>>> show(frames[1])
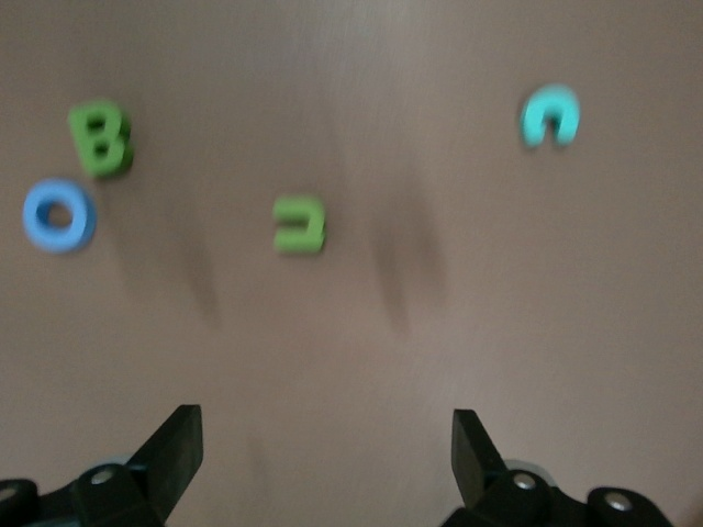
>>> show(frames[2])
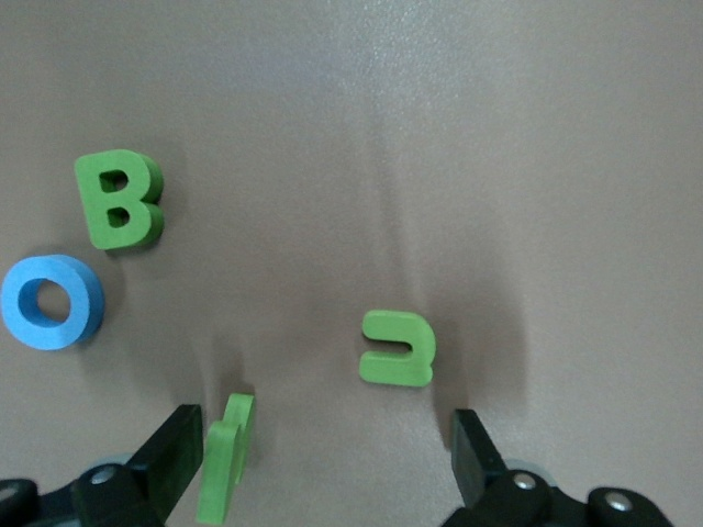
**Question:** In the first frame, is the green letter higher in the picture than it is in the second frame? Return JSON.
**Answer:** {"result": "yes"}

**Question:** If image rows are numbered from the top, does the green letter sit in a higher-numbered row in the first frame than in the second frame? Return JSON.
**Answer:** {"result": "no"}

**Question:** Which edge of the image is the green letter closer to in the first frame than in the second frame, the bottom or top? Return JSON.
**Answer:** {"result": "top"}

